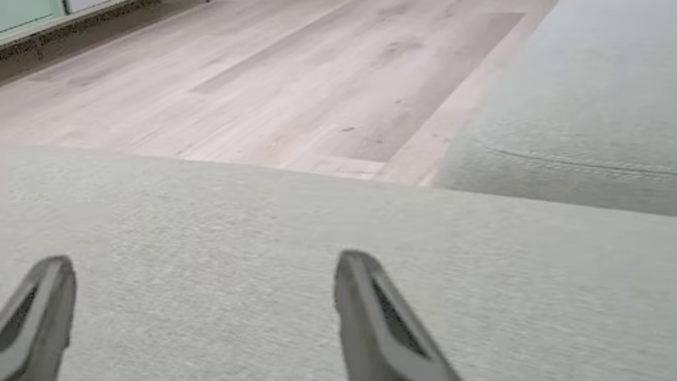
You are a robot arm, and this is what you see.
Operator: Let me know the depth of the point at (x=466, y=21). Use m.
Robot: Approximately 2.24 m.
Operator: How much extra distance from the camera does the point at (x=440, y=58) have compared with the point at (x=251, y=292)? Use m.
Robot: Close to 1.60 m.
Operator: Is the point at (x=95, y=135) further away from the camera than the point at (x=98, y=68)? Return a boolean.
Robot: False
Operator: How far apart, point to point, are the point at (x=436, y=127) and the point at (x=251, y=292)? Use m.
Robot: My estimate is 1.20 m.
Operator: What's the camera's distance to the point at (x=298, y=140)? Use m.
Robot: The depth is 1.45 m.
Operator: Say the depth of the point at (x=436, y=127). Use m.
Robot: The point at (x=436, y=127) sits about 1.46 m away.
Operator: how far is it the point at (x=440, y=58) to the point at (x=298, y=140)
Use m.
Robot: About 0.63 m, straight-line.
